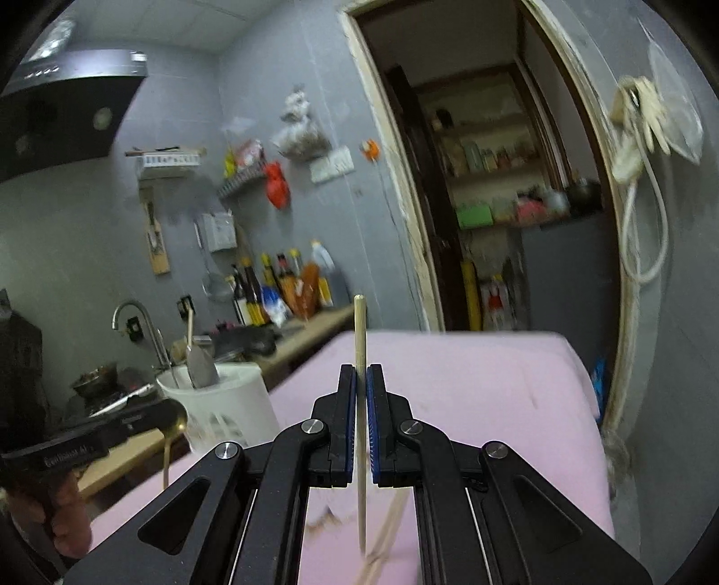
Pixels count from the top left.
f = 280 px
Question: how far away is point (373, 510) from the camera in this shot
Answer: ~195 millimeters

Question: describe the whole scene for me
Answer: It's a grey-walled kitchen with a pink-covered table in the middle and a black gripper in front holding a thin wooden stick. On the left there's a counter with a faucet and a row of bottles, plus a white bucket on the table. An open doorway at the back leads to another space with cluttered shelves.

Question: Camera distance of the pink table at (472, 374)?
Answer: ~363 millimeters

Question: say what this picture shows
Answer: A black two-jaw gripper holds a thin wooden stick upright over a pink-covered table in a kitchen.

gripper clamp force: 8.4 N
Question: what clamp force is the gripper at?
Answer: 8.4 N

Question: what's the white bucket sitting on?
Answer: the pink-covered table

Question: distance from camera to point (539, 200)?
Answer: ~1463 millimeters

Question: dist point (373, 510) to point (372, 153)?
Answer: ~910 millimeters

